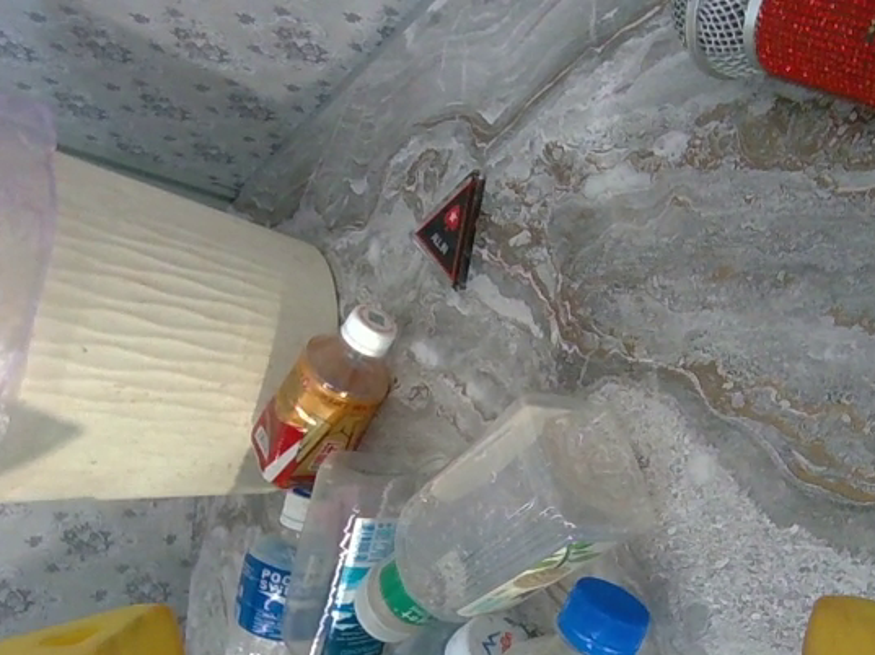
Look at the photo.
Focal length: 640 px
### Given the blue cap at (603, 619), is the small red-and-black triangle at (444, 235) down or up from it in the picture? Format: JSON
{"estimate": "up"}

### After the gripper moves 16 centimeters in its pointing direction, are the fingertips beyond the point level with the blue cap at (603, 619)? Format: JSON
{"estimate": true}

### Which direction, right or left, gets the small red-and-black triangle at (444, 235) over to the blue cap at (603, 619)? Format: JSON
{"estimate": "right"}

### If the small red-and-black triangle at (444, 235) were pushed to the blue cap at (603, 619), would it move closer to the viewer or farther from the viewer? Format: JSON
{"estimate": "closer"}

